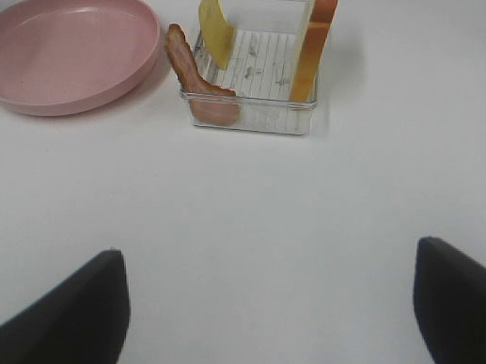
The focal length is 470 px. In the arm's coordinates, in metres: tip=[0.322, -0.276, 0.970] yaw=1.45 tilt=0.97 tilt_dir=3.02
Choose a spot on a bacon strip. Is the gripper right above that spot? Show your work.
Bacon strip: pixel (219, 114)
Going straight down, the gripper lands: below the picture
Gap right in the picture ≈ -0.035 m
Gap up in the picture ≈ 0.253 m
Picture right, in the arm's axes = (cos(yaw), sin(yaw)) = (cos(1.45), sin(1.45)) = (0.121, 0.993)
Picture up, in the arm's axes = (-sin(yaw), cos(yaw)) = (-0.993, 0.121)
Move = gap right × picture right + gap up × picture up = -0.035 × (0.121, 0.993) + 0.253 × (-0.993, 0.121) = (-0.255, -0.004) m
New position = tip + move = (0.322, -0.276) + (-0.255, -0.004) = (0.067, -0.280) m
Distance to move = √((-0.255)² + (-0.004)²) = 0.255 m
Lined up (within 0.02 m)? 0.255 ≥ 0.02, so no
